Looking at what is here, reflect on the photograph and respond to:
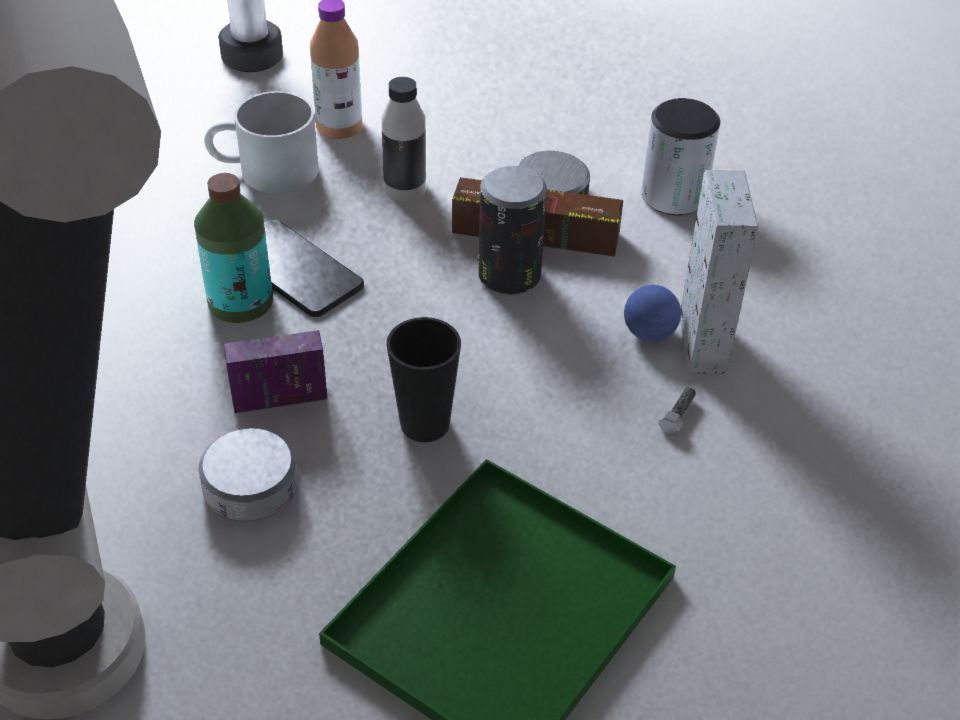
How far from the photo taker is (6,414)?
2.770ft

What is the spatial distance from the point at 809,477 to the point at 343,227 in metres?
0.568

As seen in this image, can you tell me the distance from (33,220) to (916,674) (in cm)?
76.1

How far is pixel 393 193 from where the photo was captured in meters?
1.488

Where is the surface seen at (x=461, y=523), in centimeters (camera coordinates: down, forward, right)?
(14.3, 117.0, -1.6)

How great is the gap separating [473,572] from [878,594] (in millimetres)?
343

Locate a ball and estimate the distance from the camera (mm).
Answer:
(652, 313), 1300 mm

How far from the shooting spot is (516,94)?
164.3 centimetres

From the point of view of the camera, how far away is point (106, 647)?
1.038m

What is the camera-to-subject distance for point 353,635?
42.80 inches

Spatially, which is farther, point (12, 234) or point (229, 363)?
point (229, 363)

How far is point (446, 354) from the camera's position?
1216mm

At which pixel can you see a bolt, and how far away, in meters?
[675, 415], 1.244 meters

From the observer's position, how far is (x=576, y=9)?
1.787 m

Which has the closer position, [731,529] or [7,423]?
[7,423]

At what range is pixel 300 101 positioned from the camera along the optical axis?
4.916 feet

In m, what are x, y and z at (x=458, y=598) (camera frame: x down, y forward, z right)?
(0.199, 1.114, -0.018)

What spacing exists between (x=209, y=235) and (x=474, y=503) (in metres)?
0.364

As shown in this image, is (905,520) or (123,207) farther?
(123,207)
